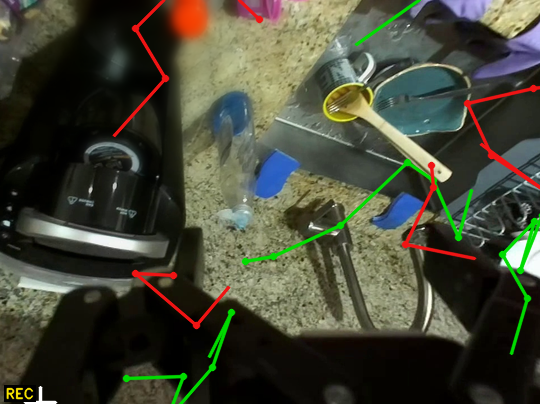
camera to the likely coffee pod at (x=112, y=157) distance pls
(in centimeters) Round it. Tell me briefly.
39cm from the camera.
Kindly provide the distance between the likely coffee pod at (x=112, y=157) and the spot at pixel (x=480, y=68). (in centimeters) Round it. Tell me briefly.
About 74cm, straight-line.
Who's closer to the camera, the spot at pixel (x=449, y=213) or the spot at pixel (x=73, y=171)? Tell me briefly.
The spot at pixel (x=73, y=171) is the nearer one.
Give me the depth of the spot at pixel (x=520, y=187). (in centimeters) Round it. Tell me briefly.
Maybe 92cm.
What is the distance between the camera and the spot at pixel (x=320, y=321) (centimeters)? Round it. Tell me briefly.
Approximately 83cm.
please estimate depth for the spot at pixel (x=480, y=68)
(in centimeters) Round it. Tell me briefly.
Its depth is about 83cm.
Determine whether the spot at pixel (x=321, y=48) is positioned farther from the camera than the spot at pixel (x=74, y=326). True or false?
true
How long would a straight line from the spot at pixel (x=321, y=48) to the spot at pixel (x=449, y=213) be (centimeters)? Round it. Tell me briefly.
Close to 57cm.
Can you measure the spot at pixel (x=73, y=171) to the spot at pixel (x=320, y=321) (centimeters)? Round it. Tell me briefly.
It's about 62cm.
